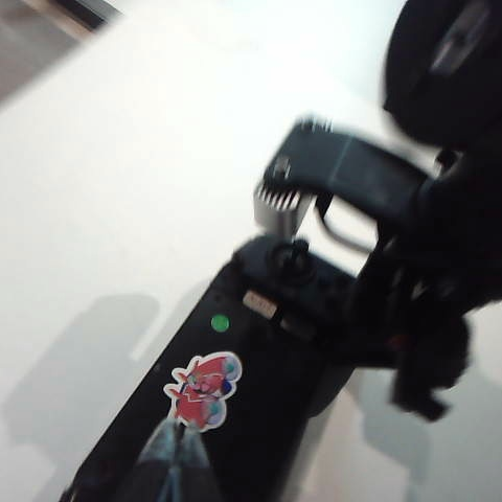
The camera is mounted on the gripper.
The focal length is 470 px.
I'd like the distance from the camera to the red cartoon sticker. (Unit: centimeters) Return JSON.
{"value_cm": 23.7}

Estimate the red cartoon sticker's real width, not how big it looks in the image. (Unit: centimeters) Return JSON.
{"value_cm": 3.0}

